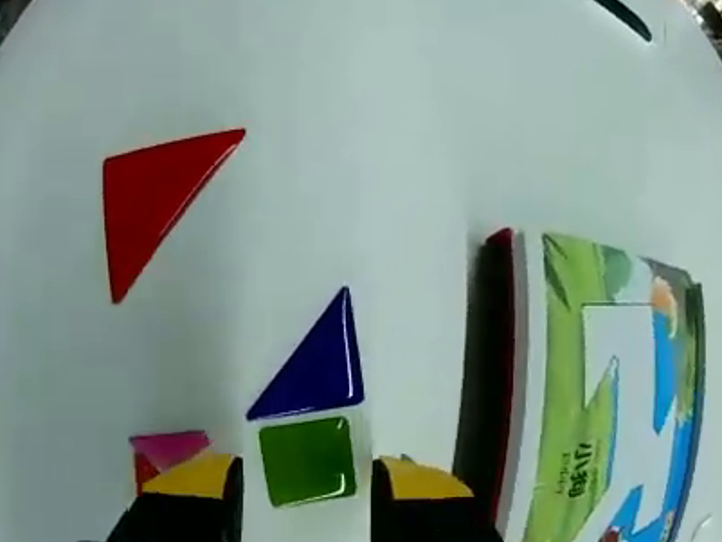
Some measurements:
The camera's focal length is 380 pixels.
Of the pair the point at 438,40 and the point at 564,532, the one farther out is the point at 438,40.
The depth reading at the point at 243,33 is 0.152 meters.
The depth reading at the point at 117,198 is 0.123 meters.
